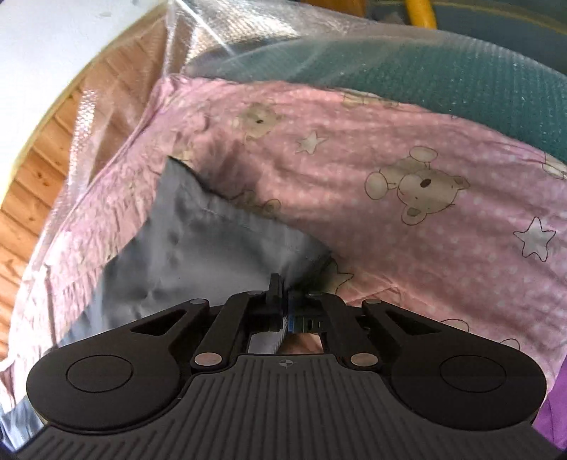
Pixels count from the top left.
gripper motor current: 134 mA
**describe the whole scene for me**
A black two-finger gripper is over a grey cloth lying on pink fabric printed with teddy bears and stars. Clear plastic runs along the far edge, with green mesh-like material at the upper right. Part of a wooden surface shows on the left.

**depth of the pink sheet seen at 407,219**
14.8 centimeters.

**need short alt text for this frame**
A black robot gripper at the edge of a grey cloth on pink bear-print fabric.

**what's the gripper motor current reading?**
134 mA

